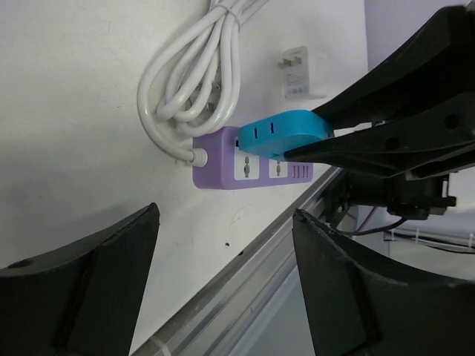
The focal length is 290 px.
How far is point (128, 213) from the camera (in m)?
0.189
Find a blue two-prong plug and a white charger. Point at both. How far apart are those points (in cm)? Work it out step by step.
Blue two-prong plug: pixel (286, 131), depth ≈ 17.8 cm
White charger: pixel (304, 67), depth ≈ 31.6 cm
Gap in the image plane ≈ 10.4 cm
Depth gap = 31.6 − 17.8 = 13.8 cm
Total distance = √(gap in the image plane² + depth gap²) = √(10.4² + 13.8²) = 17.3 cm
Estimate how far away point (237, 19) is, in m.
0.212
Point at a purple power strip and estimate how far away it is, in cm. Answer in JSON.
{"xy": [231, 168], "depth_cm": 21.8}
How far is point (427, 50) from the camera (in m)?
0.140
